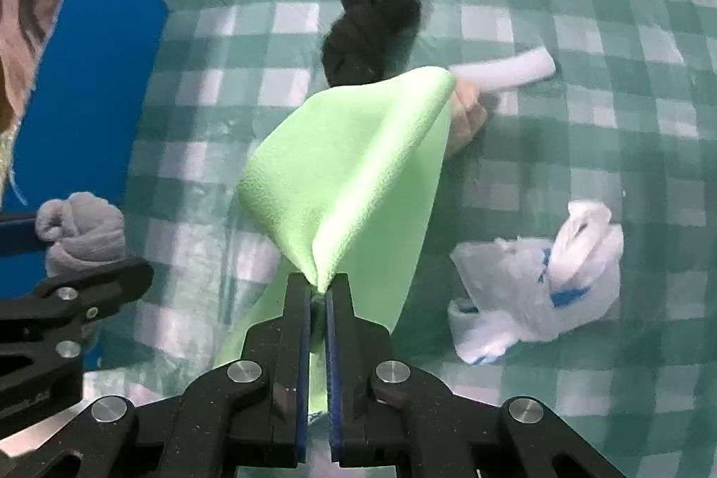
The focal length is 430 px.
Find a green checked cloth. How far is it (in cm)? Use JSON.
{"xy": [668, 115], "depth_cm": 21.7}
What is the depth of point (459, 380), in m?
0.22
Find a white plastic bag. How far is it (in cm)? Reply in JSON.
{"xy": [533, 289], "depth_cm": 18.9}
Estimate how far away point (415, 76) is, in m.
0.15
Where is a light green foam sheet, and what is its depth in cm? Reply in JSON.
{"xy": [341, 185], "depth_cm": 13.4}
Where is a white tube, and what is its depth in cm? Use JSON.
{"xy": [533, 65], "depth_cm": 24.0}
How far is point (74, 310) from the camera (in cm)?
11.6
